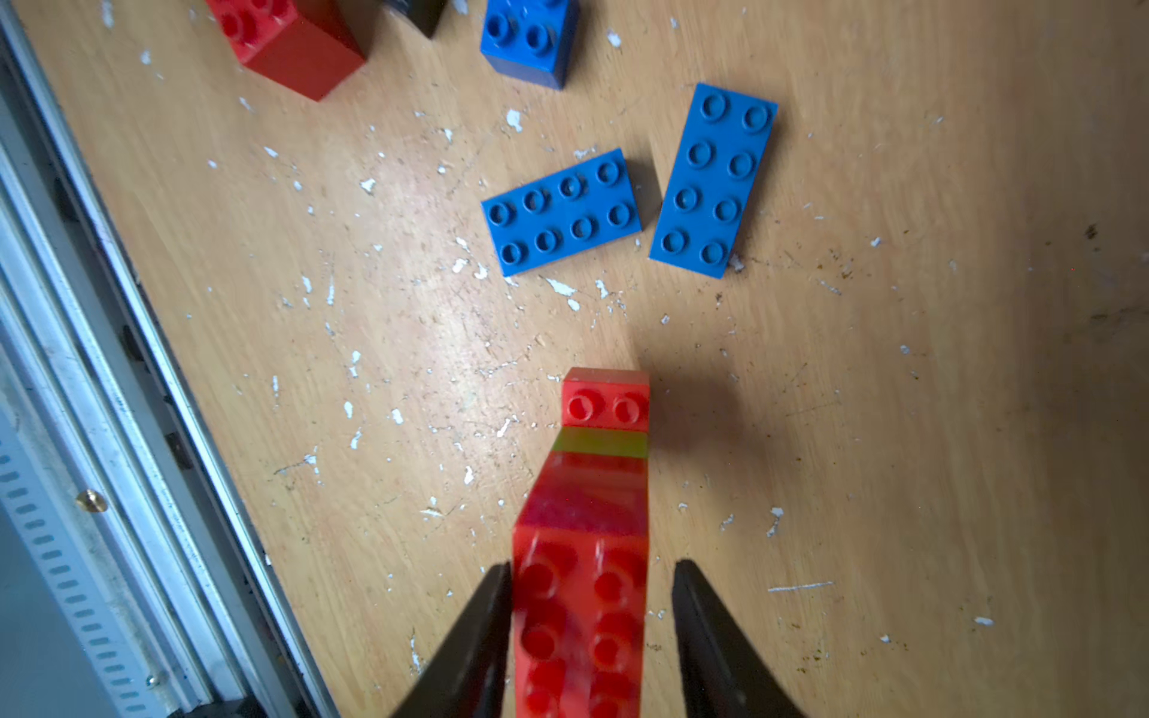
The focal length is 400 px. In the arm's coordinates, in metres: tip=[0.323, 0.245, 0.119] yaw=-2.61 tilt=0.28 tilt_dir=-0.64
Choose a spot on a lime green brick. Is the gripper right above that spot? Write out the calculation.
Lime green brick: at (604, 442)
Where the gripper would land: (584, 585)
Gap right in the image ≈ 0.002 m
Gap up in the image ≈ 0.017 m
Image right, in the arm's axes = (cos(yaw), sin(yaw)) = (cos(-2.61), sin(-2.61)) = (-0.862, -0.507)
Image up, in the arm's axes = (-sin(yaw), cos(yaw)) = (0.507, -0.862)
Move = gap right · image right + gap up · image up = 0.002 · (-0.862, -0.507) + 0.017 · (0.507, -0.862) = (0.007, -0.016) m
Target = tip + move = (0.323, 0.245) + (0.007, -0.016) = (0.330, 0.229) m
Length of the move = √(0.007² + (-0.016)²) = 0.017 m
Lined up (within 0.02 m)? 0.017 < 0.02, so yes
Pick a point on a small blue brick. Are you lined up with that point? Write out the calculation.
Small blue brick: at (727, 121)
Where the gripper would land: (584, 585)
Gap right in the image ≈ 0.044 m
Gap up in the image ≈ 0.119 m
Image right, in the arm's axes = (cos(yaw), sin(yaw)) = (cos(-2.61), sin(-2.61)) = (-0.862, -0.507)
Image up, in the arm's axes = (-sin(yaw), cos(yaw)) = (0.507, -0.862)
Move = gap right · image right + gap up · image up = 0.044 · (-0.862, -0.507) + 0.119 · (0.507, -0.862) = (0.022, -0.125) m
Target = tip + move = (0.323, 0.245) + (0.022, -0.125) = (0.345, 0.120) m
Length of the move = √(0.022² + (-0.125)²) = 0.127 m
Lined up (within 0.02 m)? 0.127 ≥ 0.02, so no
